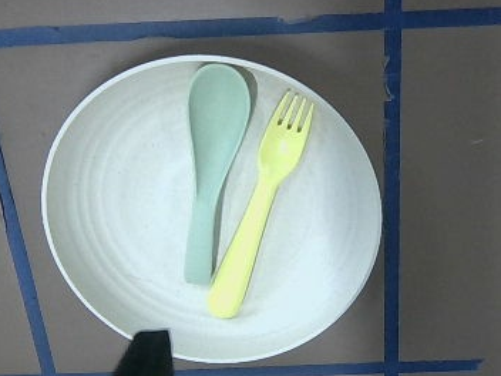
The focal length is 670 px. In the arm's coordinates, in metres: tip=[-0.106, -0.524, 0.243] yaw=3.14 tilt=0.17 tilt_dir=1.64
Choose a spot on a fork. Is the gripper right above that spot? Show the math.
Fork: at (285, 138)
Where the gripper would land: (345, 96)
Offset right in the picture ~ -0.036 m
Offset up in the picture ~ -0.020 m
Picture right, in the arm's axes = (cos(yaw), sin(yaw)) = (cos(3.14), sin(3.14)) = (-1.000, 0.002)
Picture up, in the arm's axes = (-sin(yaw), cos(yaw)) = (-0.002, -1.000)
Move = offset right * picture right + offset up * picture up = -0.036 * (-1.000, 0.002) + (-0.020) * (-0.002, -1.000) = (0.036, 0.020) m
New position = tip + move = (-0.106, -0.524) + (0.036, 0.020) = (-0.070, -0.504) m
Distance to move = sqrt(0.036**2 + 0.020**2) = 0.041 m
Lined up (within 0.02 m)? 0.041 >= 0.02, so no
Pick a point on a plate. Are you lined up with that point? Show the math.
Plate: at (117, 198)
Where the gripper would land: (345, 96)
Offset right in the picture ~ -0.140 m
Offset up in the picture ~ -0.058 m
Picture right, in the arm's axes = (cos(yaw), sin(yaw)) = (cos(3.14), sin(3.14)) = (-1.000, 0.002)
Picture up, in the arm's axes = (-sin(yaw), cos(yaw)) = (-0.002, -1.000)
Move = offset right * picture right + offset up * picture up = -0.140 * (-1.000, 0.002) + (-0.058) * (-0.002, -1.000) = (0.140, 0.058) m
New position = tip + move = (-0.106, -0.524) + (0.140, 0.058) = (0.034, -0.466) m
Distance to move = sqrt(0.140**2 + 0.058**2) = 0.152 m
Lined up (within 0.02 m)? 0.152 >= 0.02, so no
